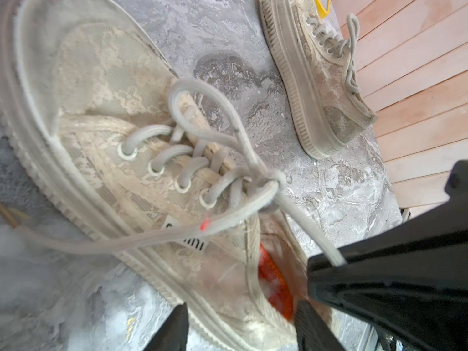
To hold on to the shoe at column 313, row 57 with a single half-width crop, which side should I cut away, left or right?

left

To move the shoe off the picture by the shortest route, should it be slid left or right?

right

